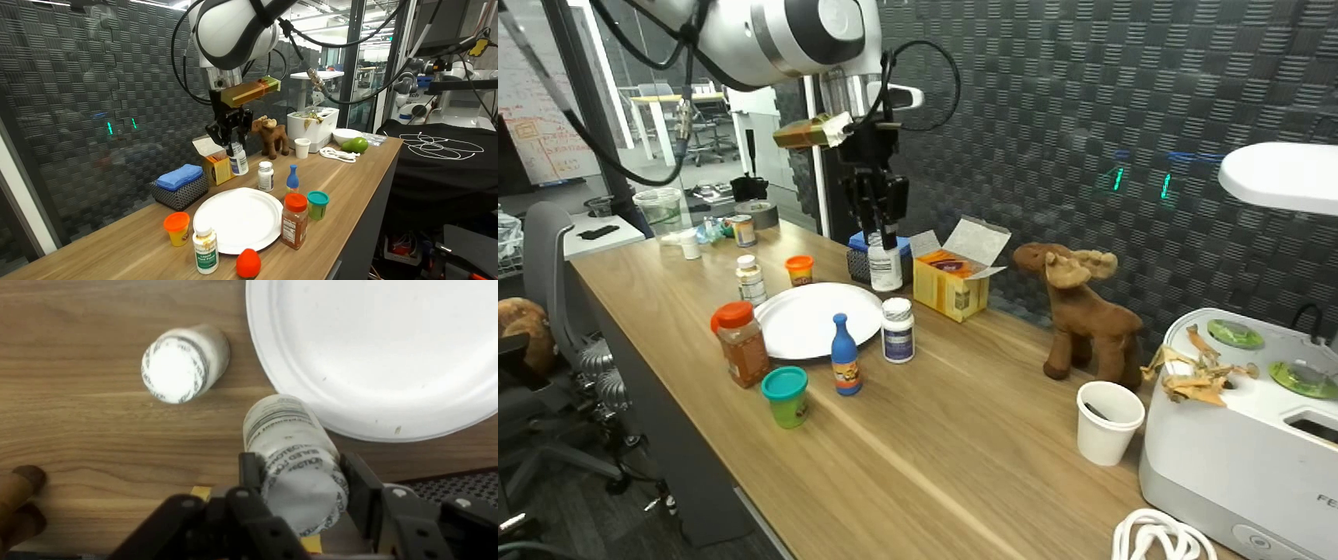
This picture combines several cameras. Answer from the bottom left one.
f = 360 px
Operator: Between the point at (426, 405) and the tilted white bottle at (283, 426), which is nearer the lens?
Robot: tilted white bottle at (283, 426)
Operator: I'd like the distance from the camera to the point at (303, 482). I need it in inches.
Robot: 6.2
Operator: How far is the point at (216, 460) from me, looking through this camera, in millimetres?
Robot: 326
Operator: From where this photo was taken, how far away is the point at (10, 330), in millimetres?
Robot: 310
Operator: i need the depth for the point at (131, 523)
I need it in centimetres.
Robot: 35.9
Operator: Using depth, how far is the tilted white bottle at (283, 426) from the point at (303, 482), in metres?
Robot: 0.036
